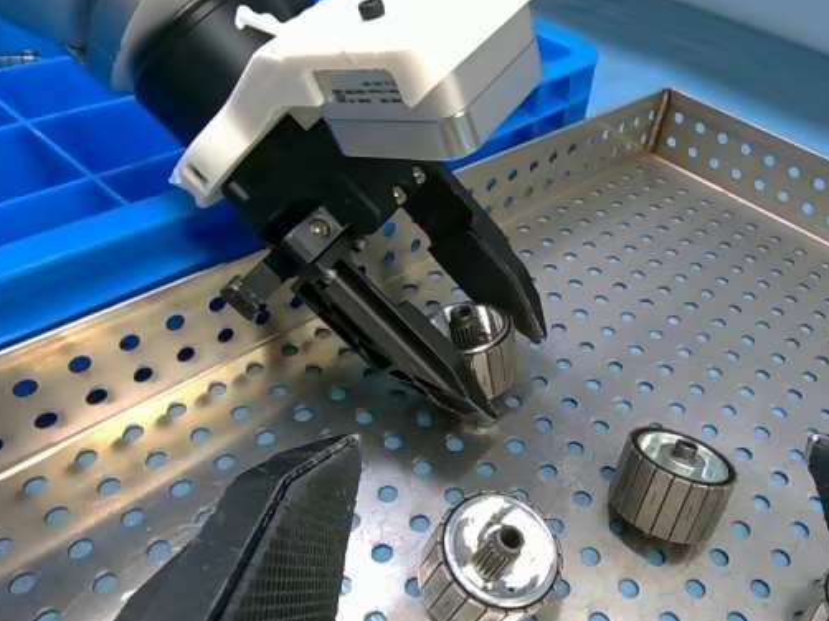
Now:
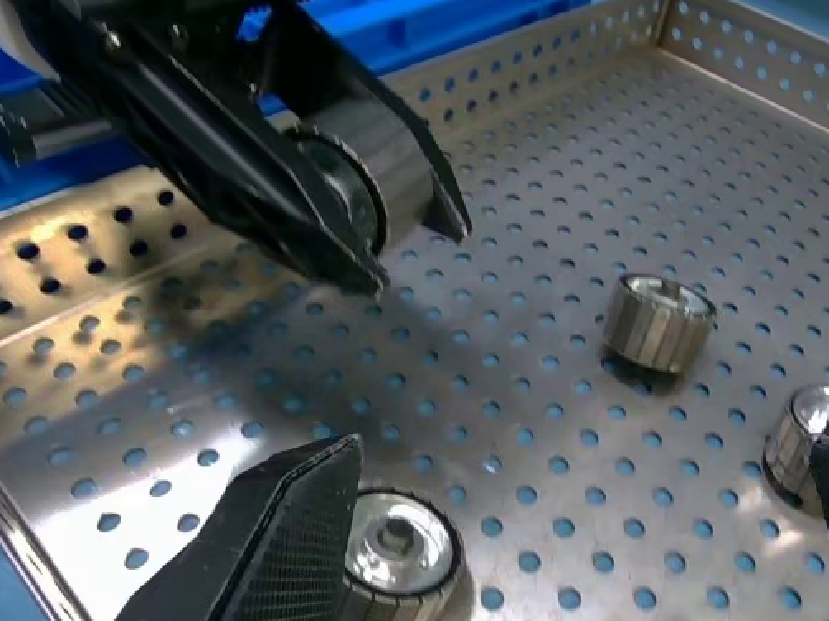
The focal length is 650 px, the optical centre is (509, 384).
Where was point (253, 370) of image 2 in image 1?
hidden
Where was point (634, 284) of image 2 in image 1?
[650, 439]
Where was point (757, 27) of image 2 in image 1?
[753, 139]
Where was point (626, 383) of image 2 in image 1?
[642, 547]
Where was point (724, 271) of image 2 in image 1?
[736, 406]
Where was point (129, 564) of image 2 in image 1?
out of view
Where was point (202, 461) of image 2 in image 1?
out of view
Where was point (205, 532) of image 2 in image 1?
on the gripper
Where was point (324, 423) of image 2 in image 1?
hidden
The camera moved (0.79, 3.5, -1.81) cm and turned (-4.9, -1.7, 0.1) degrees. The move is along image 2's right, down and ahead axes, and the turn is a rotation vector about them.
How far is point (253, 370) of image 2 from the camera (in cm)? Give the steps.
Match in image 1: hidden, so can't triangulate
Estimated depth ≈ 21.7 cm
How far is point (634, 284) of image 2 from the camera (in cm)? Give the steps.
Match in image 1: (650, 439)
Lens distortion: small
Without the rotation = (650, 439) rotated by (4.9, 1.7, -0.1) degrees = (670, 383)
Parallax in y = 383 - 284 = 99 px
Pixels from centre = 383 - 384 = -1 px
Depth = (focal length × move down - pixels from centre × move ahead) / parallax = (650 × 3.5 - (-1) × (-1.81)) / 99 = (2275 - 1.81) / 99 = 2273.19 / 99 = 23.0 cm
